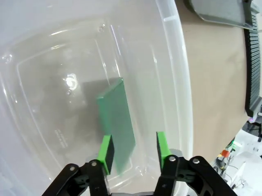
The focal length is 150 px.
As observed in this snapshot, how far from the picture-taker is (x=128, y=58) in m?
0.21

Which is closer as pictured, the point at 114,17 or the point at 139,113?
the point at 114,17

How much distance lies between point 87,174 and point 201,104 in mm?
308

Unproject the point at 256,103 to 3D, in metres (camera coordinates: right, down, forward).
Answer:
(0.579, 0.013, 0.512)

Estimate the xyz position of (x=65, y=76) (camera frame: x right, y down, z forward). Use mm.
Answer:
(-84, -31, 176)

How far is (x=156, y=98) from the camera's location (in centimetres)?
18.7

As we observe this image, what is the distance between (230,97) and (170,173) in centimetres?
43.2

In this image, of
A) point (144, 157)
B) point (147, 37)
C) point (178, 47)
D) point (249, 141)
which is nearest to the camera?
point (178, 47)

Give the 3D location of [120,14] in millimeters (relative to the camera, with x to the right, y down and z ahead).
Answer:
(-16, -125, 190)

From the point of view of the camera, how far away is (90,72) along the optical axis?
0.19 m

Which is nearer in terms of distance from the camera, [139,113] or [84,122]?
[84,122]

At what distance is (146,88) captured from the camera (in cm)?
19.8

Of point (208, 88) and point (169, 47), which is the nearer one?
point (169, 47)

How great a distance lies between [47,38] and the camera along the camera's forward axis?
153 mm

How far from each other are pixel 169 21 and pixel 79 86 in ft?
0.44

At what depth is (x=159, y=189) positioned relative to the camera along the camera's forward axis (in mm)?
75

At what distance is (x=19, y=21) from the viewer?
0.13 m

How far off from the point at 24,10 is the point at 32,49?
5.7 centimetres

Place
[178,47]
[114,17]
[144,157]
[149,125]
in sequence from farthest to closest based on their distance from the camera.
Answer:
[144,157]
[149,125]
[114,17]
[178,47]

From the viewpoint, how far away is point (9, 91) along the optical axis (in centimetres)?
14.3

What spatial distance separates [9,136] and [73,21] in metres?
0.18

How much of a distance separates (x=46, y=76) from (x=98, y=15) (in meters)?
0.11

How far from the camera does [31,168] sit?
0.566ft
